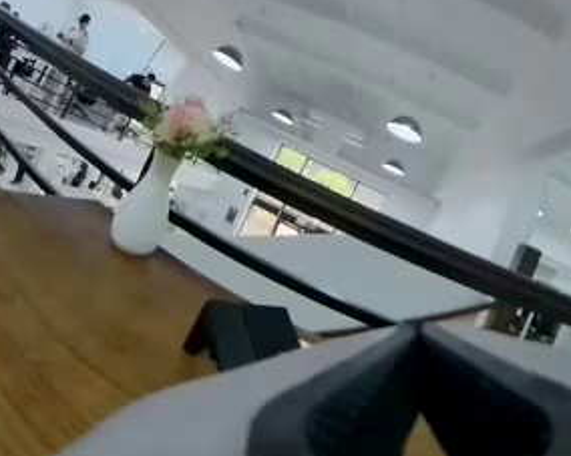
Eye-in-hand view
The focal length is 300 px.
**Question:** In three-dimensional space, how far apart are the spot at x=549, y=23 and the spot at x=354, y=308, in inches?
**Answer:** 155.8 in.

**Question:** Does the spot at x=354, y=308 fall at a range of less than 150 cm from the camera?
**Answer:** Yes.

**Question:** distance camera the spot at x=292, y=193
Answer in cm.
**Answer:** 75.5 cm.

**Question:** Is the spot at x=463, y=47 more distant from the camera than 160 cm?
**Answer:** Yes.

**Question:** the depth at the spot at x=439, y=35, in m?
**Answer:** 3.353 m.

